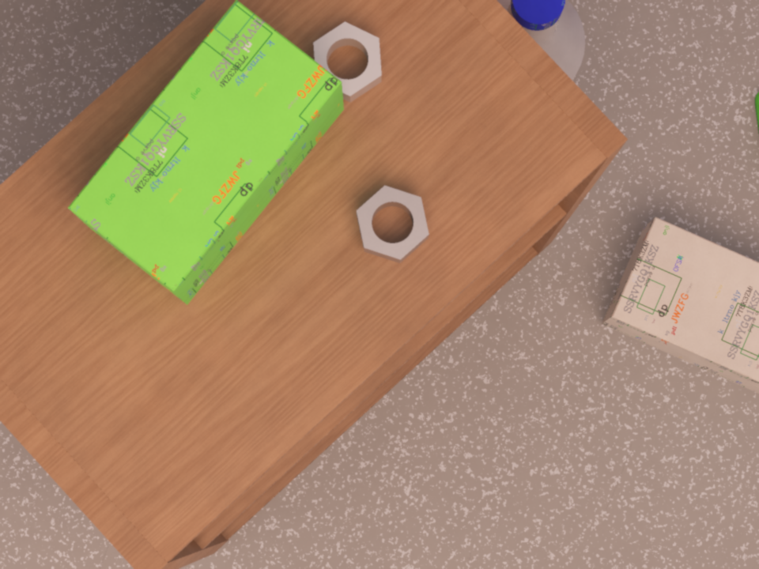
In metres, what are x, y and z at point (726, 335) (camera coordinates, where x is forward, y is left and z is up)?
(1.389, -0.232, -0.034)

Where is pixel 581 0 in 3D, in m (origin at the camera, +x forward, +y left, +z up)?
(1.476, -0.144, 0.202)

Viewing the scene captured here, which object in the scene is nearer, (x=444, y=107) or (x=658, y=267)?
(x=444, y=107)

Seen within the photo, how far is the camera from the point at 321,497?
1.441 meters

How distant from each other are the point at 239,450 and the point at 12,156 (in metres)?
0.521

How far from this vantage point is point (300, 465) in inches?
56.28

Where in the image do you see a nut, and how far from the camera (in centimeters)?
(396, 201), 100.5 centimeters

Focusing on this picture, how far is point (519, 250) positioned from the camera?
4.043 ft

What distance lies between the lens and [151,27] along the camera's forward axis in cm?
147.3

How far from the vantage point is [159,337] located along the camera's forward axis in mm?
1015

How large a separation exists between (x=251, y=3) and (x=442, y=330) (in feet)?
1.493

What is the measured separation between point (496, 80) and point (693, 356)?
433mm

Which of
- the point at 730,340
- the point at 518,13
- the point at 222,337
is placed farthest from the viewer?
the point at 730,340

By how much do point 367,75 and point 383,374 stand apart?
0.265 metres

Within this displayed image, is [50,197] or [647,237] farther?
[647,237]

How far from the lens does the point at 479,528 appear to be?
1440mm

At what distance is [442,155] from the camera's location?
1024 millimetres

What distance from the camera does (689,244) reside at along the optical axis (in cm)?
139.5
